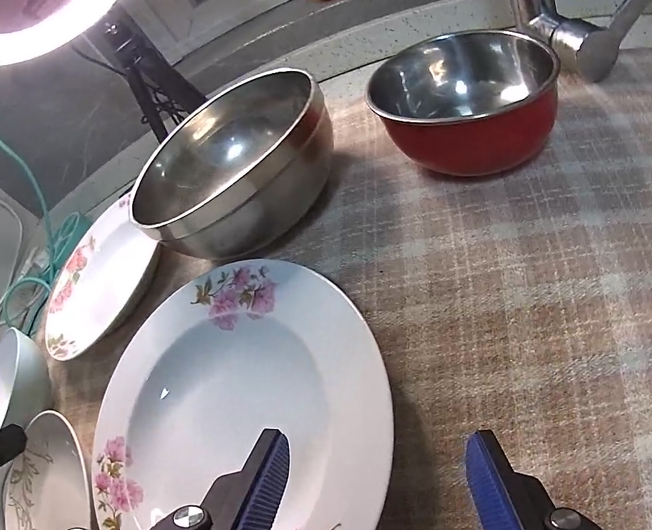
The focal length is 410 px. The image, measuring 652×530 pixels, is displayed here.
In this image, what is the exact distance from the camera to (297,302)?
0.204 metres

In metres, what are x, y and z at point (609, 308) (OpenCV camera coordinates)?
(0.127, 0.015, 0.153)

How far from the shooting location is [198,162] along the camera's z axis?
299 millimetres

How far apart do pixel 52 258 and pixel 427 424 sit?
1.903ft

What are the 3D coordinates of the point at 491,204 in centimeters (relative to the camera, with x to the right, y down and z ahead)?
(8.9, -3.6, 21.2)

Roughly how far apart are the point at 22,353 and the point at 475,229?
37.7 centimetres

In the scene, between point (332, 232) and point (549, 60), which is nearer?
point (549, 60)

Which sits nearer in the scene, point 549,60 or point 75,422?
point 549,60

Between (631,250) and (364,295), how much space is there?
14.0 cm

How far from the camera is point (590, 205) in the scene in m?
0.183

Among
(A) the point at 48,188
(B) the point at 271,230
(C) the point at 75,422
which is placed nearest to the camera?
(B) the point at 271,230

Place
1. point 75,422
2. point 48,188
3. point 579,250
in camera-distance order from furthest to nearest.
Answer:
point 48,188
point 75,422
point 579,250

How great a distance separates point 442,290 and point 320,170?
10.1 cm

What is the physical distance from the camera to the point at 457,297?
0.190 m

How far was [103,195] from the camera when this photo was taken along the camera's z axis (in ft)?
1.957

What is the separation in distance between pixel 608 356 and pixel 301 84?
23.7 centimetres

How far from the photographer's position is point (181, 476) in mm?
204

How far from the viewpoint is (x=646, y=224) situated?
0.536 feet

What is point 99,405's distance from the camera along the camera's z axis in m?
0.284

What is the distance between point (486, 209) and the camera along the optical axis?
21.1 cm

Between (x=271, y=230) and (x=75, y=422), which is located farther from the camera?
(x=75, y=422)

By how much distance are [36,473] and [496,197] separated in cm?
43.2

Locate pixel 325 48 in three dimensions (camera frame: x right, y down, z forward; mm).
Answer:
(-7, -248, 423)
